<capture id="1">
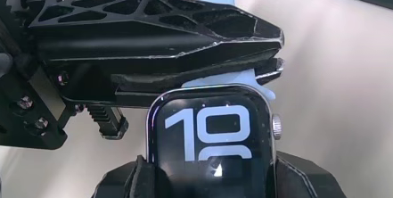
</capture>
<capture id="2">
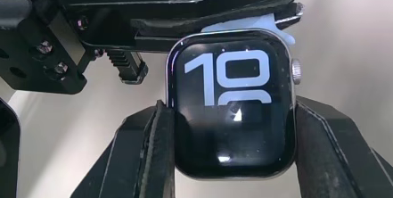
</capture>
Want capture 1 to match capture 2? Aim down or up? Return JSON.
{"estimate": "down"}
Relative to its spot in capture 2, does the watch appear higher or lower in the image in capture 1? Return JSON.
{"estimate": "lower"}
